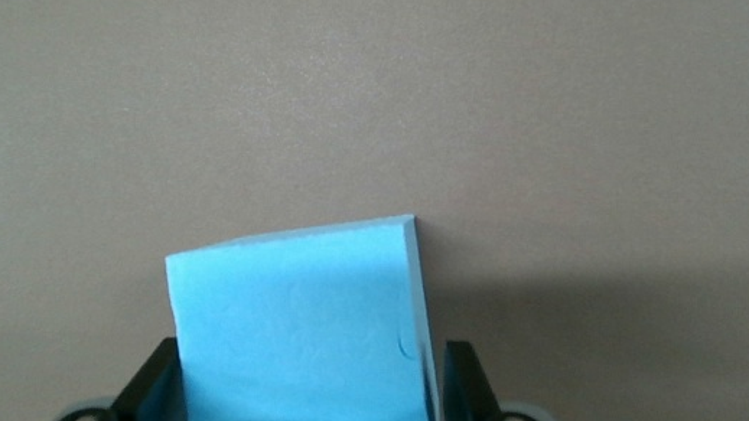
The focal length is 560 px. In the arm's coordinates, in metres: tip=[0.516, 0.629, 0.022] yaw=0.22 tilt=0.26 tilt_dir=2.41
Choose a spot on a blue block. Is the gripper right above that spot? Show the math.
Blue block: at (302, 326)
Going straight down, the gripper lands at: (321, 362)
Gap right in the picture ≈ 0.005 m (as if seen from straight overhead; perspective puts the point's pixel left of the landing spot)
Gap up in the picture ≈ 0.018 m
Picture right, in the arm's axes = (cos(yaw), sin(yaw)) = (cos(0.22), sin(0.22)) = (0.976, 0.218)
Picture up, in the arm's axes = (-sin(yaw), cos(yaw)) = (-0.218, 0.976)
Move = gap right × picture right + gap up × picture up = 0.005 × (0.976, 0.218) + 0.018 × (-0.218, 0.976) = (0.001, 0.019) m
New position = tip + move = (0.516, 0.629) + (0.001, 0.019) = (0.517, 0.648) m
Distance to move = √(0.001² + 0.019²) = 0.019 m
Lined up (within 0.02 m)? 0.019 < 0.02, so yes
